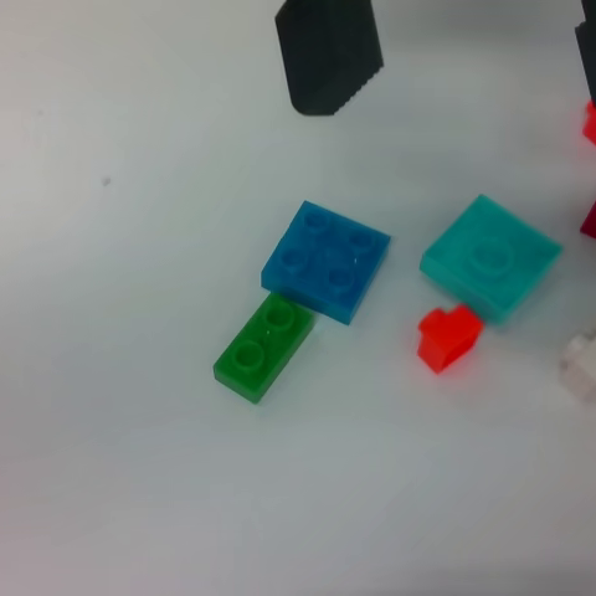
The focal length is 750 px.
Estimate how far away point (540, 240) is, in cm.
23.8
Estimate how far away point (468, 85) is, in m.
0.28
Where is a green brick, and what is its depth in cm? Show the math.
Position in the image: (277, 329)
Edge pixels: (232, 389), (293, 305)
Span in the image = √((293 − 232)² + (389 − 305)²) = 104 px
True span ≈ 3.2 cm
Distance from the camera = focal length × true span ÷ span in the image = 750 × 3.2 ÷ 104 = 23.1 cm
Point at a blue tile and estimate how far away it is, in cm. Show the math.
Position in the image: (323, 263)
Edge pixels: (279, 241), (370, 281)
Span in the image = √((370 − 279)² + (281 − 241)²) = 99 px
True span ≈ 3.2 cm
Distance from the camera = focal length × true span ÷ span in the image = 750 × 3.2 ÷ 99 = 24.2 cm
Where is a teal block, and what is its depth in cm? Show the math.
Position in the image: (489, 260)
Edge pixels: (450, 227), (532, 290)
Span in the image = √((532 − 450)² + (290 − 227)²) = 103 px
True span ≈ 3.2 cm
Distance from the camera = focal length × true span ÷ span in the image = 750 × 3.2 ÷ 103 = 23.3 cm
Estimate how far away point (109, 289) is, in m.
0.24
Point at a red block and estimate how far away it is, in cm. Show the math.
Position in the image: (451, 334)
Edge pixels: (422, 358), (470, 310)
Span in the image = √((470 − 422)² + (358 − 310)²) = 68 px
True span ≈ 2.1 cm
Distance from the camera = focal length × true span ÷ span in the image = 750 × 2.1 ÷ 68 = 23.2 cm
